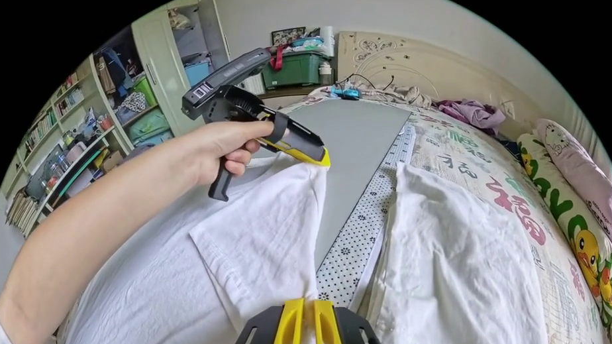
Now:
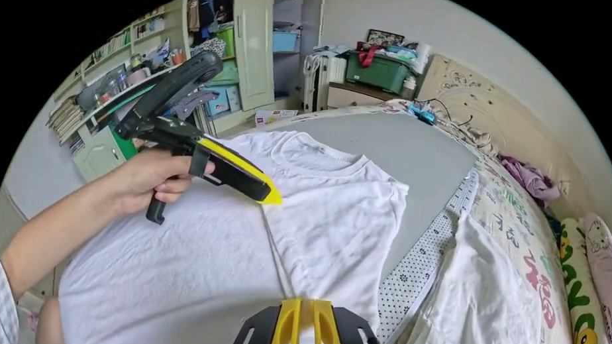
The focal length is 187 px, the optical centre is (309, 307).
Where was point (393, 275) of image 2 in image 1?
[333, 252]
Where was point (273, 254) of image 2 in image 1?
[209, 276]
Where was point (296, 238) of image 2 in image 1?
[225, 254]
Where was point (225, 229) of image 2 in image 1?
[171, 270]
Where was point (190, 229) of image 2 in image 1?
[146, 281]
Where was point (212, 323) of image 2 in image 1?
out of view
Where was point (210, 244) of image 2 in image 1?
[162, 287]
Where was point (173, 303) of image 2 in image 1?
out of view
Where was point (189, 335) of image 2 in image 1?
out of view
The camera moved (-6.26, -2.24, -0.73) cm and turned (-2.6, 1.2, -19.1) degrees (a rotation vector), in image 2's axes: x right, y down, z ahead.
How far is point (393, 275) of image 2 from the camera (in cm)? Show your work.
In image 1: (333, 252)
Lens distortion: too large to triangulate
Depth by eye ≈ 22.8 cm
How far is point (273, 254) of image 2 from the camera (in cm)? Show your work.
In image 1: (209, 276)
Lens distortion: too large to triangulate
Depth by eye ≈ 22.1 cm
